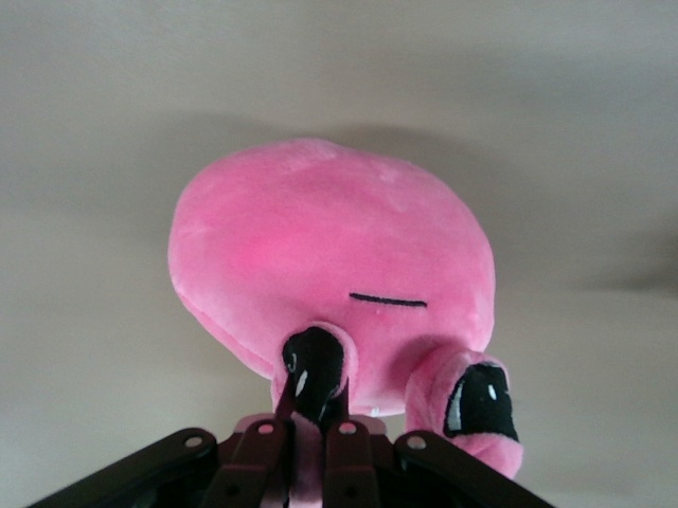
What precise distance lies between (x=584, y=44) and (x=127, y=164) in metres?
0.387

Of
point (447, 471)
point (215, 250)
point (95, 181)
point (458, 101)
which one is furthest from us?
point (95, 181)

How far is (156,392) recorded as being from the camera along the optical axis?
487mm

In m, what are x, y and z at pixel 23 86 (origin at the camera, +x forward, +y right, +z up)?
(0.322, -0.252, 0.136)

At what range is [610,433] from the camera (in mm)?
541

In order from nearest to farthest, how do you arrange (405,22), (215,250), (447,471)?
1. (447,471)
2. (215,250)
3. (405,22)

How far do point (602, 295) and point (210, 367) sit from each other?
1.438ft

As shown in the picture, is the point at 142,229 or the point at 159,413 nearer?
the point at 142,229

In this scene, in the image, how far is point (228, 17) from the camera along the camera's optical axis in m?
0.303

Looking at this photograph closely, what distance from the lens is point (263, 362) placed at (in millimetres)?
180

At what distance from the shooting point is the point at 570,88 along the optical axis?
0.333 m

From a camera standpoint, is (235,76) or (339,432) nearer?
(339,432)

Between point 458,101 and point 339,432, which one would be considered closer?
point 339,432

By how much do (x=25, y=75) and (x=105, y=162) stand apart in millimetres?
81

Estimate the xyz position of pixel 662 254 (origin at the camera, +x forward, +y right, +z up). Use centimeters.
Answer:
(41.1, 32.3, 0.4)

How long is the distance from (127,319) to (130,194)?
0.474ft

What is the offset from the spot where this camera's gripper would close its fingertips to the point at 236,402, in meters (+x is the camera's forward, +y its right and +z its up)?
(0.334, -0.118, -0.113)

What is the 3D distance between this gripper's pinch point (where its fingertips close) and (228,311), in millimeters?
60

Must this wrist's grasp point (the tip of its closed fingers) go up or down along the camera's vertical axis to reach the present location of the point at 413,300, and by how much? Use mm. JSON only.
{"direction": "up", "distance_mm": 44}

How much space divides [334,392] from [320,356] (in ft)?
0.046

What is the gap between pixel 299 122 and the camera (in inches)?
13.42

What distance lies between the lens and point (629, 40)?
0.317 meters

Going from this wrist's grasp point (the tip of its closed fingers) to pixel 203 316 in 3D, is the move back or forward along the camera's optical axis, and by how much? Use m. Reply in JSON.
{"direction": "forward", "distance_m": 0.032}

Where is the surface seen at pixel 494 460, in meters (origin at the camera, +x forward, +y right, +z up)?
(0.139, 0.052, -0.069)

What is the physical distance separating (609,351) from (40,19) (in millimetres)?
627

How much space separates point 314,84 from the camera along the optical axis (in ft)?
1.073

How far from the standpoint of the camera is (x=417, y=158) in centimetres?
35.8
